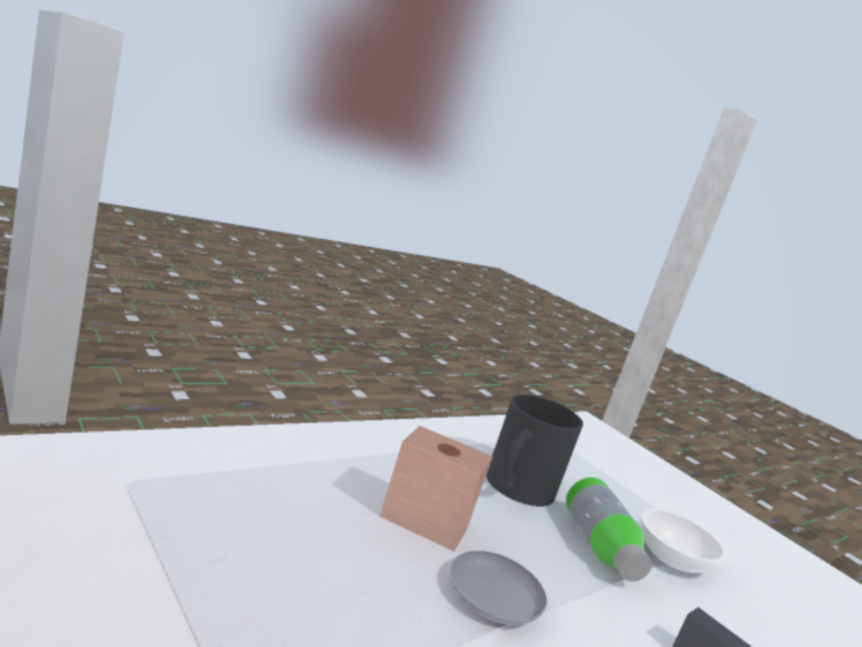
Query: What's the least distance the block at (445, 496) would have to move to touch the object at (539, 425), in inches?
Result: 2.2 inches
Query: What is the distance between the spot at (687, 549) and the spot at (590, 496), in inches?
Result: 5.3 inches
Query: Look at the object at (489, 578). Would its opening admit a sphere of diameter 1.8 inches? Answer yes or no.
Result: yes
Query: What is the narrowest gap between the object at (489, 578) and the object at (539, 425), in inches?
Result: 3.9 inches
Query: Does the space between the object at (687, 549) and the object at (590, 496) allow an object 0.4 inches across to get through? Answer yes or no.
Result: yes
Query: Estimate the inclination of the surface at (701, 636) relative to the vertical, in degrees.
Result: 1°
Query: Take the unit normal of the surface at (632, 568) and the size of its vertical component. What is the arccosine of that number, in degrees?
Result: 90°
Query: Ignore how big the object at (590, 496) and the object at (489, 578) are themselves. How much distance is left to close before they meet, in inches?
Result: 3.4 inches
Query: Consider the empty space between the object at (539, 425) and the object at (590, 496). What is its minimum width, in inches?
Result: 0.6 inches
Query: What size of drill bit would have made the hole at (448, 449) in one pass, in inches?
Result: 0.9 inches
